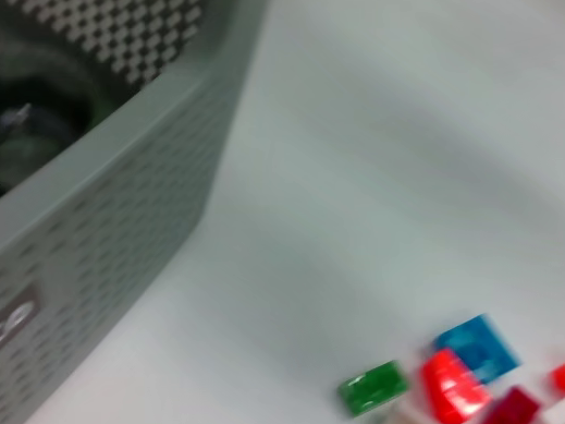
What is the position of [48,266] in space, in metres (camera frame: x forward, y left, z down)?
(0.195, 0.069, 0.016)

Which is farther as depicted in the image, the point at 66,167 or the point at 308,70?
the point at 308,70

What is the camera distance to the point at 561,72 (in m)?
0.52

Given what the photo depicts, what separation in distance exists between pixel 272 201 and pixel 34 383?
16.8 centimetres

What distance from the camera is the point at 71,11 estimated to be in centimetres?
34.2

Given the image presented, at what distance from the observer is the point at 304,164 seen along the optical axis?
15.51 inches

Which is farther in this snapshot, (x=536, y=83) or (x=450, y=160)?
(x=536, y=83)

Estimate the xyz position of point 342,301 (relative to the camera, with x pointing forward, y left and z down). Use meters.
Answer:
(0.343, -0.031, 0.046)

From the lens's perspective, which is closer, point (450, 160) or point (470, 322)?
point (470, 322)

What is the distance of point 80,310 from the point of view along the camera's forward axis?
0.794ft

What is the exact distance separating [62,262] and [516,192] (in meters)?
0.31

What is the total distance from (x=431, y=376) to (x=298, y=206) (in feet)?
0.38

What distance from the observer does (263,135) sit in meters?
0.40

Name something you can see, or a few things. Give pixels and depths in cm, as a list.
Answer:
- bin wall (98, 209): 20.2 cm

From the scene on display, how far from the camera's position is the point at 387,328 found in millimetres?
341

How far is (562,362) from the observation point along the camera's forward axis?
1.173 feet

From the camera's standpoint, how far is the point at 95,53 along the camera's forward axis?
0.35 metres

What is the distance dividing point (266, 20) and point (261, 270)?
0.669 feet
